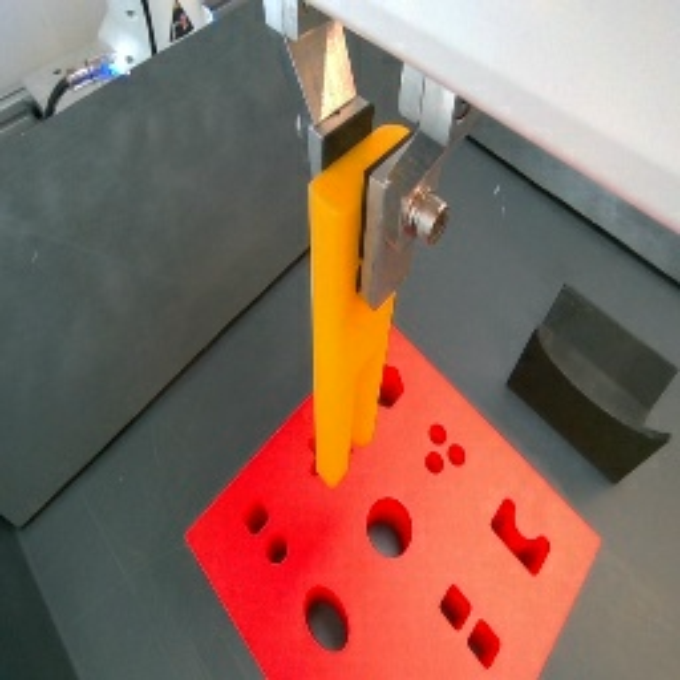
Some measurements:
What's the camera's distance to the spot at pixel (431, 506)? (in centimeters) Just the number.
33.0
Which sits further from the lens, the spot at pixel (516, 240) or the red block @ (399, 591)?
spot at pixel (516, 240)
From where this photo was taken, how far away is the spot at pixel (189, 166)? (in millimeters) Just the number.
420
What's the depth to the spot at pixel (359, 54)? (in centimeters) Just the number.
51.5
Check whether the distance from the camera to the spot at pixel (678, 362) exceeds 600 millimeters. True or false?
False.
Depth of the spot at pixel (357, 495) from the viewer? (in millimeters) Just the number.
334
